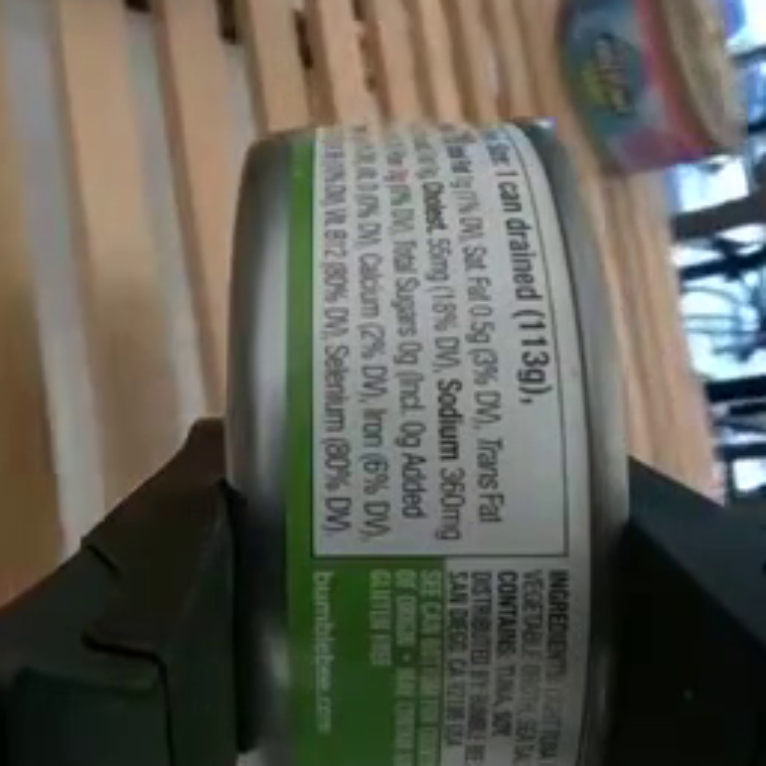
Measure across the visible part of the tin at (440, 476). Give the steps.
Physical size ≈ 3.3 cm
Opposite edges: (230, 476), (624, 476)
Apparent size = 624 − 230 = 394 px
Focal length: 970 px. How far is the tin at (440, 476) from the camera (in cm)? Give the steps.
Distance = focal length × physical size ÷ apparent size = 970 × 3.3 ÷ 394 = 8.1 cm
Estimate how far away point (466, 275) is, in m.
0.08
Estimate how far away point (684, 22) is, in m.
0.35
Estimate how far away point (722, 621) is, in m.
0.06
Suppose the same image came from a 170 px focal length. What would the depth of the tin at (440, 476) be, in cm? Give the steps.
Distance = focal length × physical size ÷ apparent size = 170 × 3.3 ÷ 394 = 1.4 cm
